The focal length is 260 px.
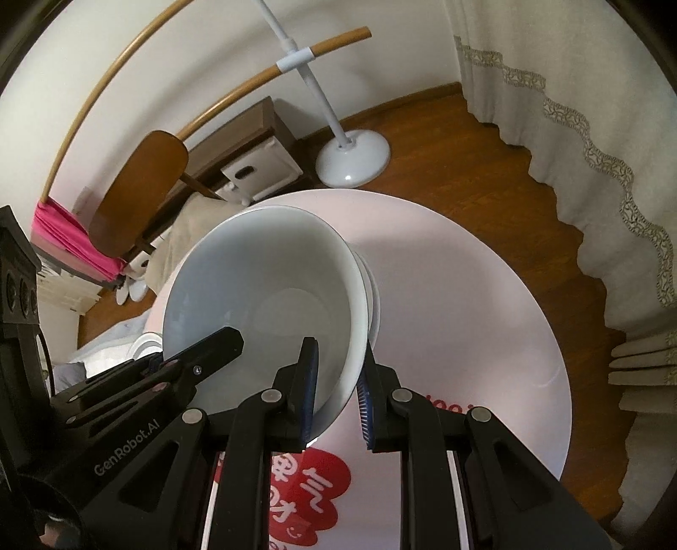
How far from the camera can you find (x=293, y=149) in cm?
112.9

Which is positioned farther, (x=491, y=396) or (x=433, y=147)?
(x=433, y=147)

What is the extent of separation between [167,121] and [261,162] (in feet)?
1.974

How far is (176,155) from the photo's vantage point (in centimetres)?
61.7

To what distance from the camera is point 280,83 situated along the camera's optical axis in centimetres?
97.2

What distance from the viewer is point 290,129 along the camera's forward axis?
4.057 feet

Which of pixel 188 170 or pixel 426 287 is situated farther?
pixel 188 170

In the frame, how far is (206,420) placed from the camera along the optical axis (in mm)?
64

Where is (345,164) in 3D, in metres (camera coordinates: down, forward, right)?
(-0.528, 1.126, 0.054)

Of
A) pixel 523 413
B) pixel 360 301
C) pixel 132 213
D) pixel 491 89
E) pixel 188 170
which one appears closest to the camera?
pixel 360 301

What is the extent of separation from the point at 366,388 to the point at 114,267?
191.7 centimetres

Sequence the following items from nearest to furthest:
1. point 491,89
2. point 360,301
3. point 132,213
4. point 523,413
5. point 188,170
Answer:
point 360,301
point 523,413
point 132,213
point 491,89
point 188,170

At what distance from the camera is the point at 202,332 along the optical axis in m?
0.147

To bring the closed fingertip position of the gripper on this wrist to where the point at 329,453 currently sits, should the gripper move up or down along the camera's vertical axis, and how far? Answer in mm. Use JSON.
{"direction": "down", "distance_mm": 118}

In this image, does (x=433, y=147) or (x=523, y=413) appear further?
(x=433, y=147)

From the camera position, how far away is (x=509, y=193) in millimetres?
822

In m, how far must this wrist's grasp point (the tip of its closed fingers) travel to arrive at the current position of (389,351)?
0.086

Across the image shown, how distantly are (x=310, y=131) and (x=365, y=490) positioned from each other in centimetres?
149.0

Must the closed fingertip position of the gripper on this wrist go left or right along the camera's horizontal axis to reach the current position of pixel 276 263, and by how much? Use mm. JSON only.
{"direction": "left", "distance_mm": 35}

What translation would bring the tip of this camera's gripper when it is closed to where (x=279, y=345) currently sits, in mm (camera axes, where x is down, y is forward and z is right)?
(6, 31, -36)

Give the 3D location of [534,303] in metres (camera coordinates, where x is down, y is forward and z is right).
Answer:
(0.020, 0.161, 0.160)

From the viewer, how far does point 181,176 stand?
0.689 meters

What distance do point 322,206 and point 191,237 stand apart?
0.647 metres

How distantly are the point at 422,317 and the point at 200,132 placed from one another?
1.426m

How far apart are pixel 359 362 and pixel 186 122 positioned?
1435mm

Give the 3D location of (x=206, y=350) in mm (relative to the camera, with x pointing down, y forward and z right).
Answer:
(43, 136, -75)

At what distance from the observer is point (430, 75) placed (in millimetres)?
1028
